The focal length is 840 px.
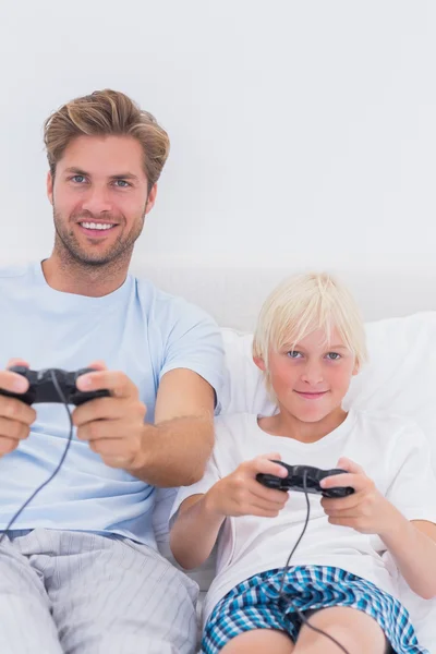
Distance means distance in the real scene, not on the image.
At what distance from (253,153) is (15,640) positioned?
1.25 metres

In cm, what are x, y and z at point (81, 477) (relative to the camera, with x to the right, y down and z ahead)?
(-23, 25, 140)

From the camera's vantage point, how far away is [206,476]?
1410 mm

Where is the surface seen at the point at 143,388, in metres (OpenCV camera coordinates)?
(-0.13, 0.11, 1.51)

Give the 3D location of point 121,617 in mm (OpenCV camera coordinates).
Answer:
(-133, 401, 1165)

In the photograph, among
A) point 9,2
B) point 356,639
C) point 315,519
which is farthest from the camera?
point 9,2

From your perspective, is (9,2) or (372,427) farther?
(9,2)

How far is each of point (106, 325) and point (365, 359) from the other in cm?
48

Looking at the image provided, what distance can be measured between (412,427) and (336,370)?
0.58ft

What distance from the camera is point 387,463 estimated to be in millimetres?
1385

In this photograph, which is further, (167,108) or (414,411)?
(167,108)

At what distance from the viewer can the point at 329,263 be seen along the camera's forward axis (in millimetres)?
1989

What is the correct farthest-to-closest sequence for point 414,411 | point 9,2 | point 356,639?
point 9,2, point 414,411, point 356,639

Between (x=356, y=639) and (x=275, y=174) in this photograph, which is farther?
(x=275, y=174)

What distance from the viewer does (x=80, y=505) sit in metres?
1.36

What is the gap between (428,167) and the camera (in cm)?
200

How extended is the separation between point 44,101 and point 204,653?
127 cm

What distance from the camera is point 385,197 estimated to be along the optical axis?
2.00 m

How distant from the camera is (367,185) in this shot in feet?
6.53

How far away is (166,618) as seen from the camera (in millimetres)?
1201

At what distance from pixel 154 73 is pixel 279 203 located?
413mm

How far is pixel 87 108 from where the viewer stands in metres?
1.60

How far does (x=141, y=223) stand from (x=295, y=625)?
81cm
